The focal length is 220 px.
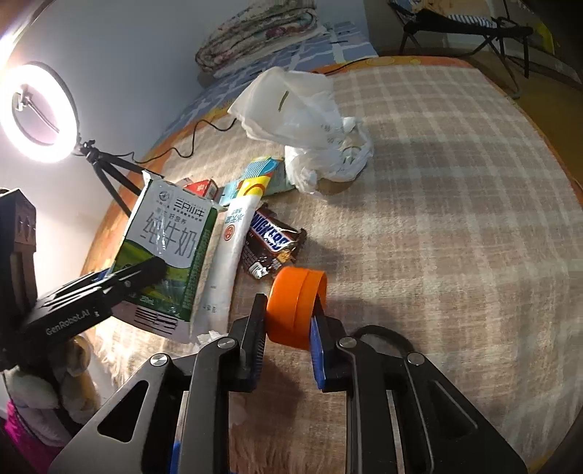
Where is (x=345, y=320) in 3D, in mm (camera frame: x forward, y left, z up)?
(133, -37, -49)

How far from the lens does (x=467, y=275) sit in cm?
10.7

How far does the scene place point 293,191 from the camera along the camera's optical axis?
0.680ft

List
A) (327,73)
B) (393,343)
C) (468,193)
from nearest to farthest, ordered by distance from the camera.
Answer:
1. (393,343)
2. (468,193)
3. (327,73)

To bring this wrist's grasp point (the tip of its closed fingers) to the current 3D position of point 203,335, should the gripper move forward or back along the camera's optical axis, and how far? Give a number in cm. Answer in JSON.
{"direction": "forward", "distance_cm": 2.9}

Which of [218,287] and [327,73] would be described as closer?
[218,287]

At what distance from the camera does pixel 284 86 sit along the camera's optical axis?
13.2cm

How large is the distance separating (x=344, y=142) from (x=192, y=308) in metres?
0.185

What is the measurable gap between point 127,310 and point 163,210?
0.089m

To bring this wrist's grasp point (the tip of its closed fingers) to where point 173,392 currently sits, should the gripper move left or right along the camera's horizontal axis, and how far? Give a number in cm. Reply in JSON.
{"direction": "left", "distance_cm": 4.1}

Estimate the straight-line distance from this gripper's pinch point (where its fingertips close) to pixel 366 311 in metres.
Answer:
0.049

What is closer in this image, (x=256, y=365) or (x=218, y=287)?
(x=256, y=365)

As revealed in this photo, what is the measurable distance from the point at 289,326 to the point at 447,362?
0.316ft

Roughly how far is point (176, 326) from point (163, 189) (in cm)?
11.7

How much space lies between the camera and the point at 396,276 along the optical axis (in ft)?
0.430

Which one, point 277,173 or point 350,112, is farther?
point 350,112

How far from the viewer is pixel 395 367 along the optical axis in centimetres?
6.5

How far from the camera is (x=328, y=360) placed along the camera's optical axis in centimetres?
7.3

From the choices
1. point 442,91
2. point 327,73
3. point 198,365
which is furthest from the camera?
point 327,73

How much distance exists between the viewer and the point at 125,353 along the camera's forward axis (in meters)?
0.212

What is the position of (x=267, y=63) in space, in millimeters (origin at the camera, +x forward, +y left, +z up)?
(720, 80, 747)

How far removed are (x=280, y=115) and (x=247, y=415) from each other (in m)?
0.214

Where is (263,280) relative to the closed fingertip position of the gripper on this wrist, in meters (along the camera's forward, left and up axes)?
(0.044, 0.020, 0.006)

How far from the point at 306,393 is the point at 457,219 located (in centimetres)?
15.9

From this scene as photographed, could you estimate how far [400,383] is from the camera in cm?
5.9

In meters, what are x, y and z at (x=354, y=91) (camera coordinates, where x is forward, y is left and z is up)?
(0.261, -0.097, 0.218)

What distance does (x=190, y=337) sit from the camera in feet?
0.539
